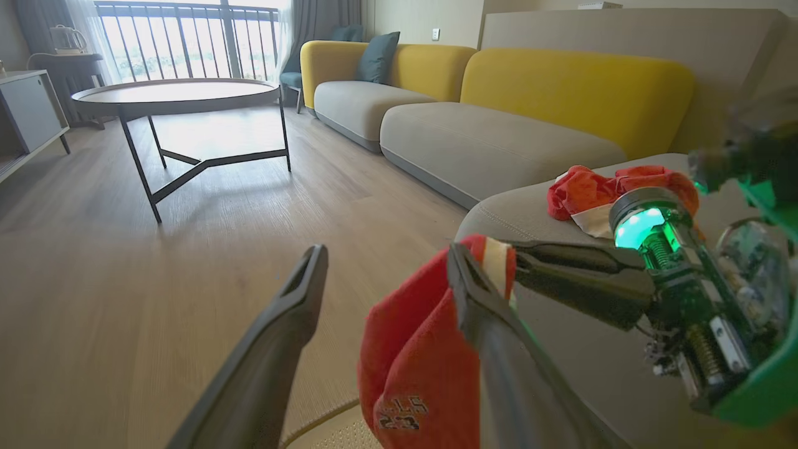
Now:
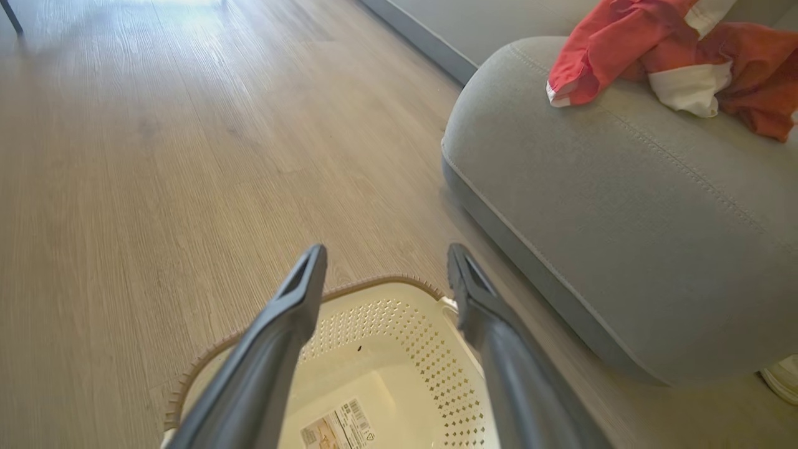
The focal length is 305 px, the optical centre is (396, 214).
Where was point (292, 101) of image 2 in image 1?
[341, 249]
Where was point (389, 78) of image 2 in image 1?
[414, 219]
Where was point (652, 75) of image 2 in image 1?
[573, 215]
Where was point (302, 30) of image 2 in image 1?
[347, 193]
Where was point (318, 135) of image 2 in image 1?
[360, 274]
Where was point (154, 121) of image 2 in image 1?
[247, 278]
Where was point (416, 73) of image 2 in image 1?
[435, 211]
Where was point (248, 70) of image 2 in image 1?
[309, 230]
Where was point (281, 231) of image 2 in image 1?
[333, 354]
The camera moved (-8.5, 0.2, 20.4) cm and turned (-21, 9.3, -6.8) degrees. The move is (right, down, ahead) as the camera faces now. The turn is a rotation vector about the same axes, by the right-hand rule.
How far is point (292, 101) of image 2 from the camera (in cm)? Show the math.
Same point in image 1: (341, 249)
Lens distortion: small
Without the rotation = (341, 249) rotated by (21, -9.3, 6.8) degrees = (288, 124)
Shift in y = 124 - 101 = 23 px
Pixels from centre = 124 - 214 = -90 px
Depth = (focal length * move down - pixels from centre * move ahead) / shift = (305 * 0.2 - (-90) * 20.4) / 23 = (61 - (-1836)) / 23 = 1897 / 23 = 82.5 cm
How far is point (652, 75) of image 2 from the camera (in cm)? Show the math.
Same point in image 1: (573, 215)
Lens distortion: too large to triangulate
Depth by eye ≈ 37.4 cm
